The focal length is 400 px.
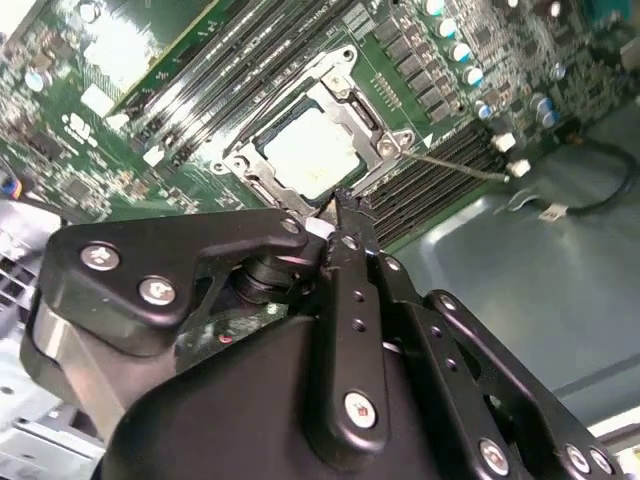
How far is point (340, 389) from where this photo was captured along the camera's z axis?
0.064m

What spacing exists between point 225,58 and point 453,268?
16.7 centimetres

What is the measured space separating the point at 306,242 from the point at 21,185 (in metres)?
0.188

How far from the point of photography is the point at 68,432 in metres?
0.235

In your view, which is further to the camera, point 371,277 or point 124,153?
point 124,153

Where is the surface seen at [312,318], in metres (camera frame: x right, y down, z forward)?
(-0.001, 0.018, 0.089)

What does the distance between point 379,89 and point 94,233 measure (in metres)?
0.173

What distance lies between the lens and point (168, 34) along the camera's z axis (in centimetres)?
19.1

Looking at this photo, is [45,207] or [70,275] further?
[45,207]

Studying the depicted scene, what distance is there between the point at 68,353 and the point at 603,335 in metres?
0.179

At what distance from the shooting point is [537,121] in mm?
223

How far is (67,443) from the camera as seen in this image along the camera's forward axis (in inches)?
9.38

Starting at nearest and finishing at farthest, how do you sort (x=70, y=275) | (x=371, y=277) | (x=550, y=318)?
(x=70, y=275), (x=371, y=277), (x=550, y=318)

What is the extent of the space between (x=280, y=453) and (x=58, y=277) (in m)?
0.045

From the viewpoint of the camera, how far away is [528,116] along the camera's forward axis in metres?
0.221

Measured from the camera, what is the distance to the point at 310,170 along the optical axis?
0.225 metres

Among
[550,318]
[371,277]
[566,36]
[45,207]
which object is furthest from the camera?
[45,207]

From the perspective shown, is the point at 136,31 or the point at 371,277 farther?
the point at 136,31

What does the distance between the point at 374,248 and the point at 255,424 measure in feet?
0.272

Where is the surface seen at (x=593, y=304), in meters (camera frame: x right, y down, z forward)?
(0.116, 0.028, 0.165)

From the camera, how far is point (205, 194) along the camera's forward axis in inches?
9.41

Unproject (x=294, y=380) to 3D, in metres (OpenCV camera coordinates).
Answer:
(-0.004, 0.025, 0.071)

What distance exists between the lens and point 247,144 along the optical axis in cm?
21.7
